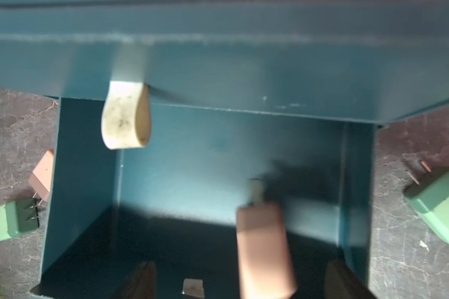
the mint green plug located at (445, 199) forward distance from tips along the tool axis ... 10 cm
side offset from the fingertips to the mint green plug located at (445, 199) ... 16 cm right
the pinkish beige plug located at (267, 280) in-plane fingertip correction ... 2 cm right; 4 cm down
the pinkish beige plug located at (267, 280) forward separation from the gripper tips along the tool axis ... 3 cm
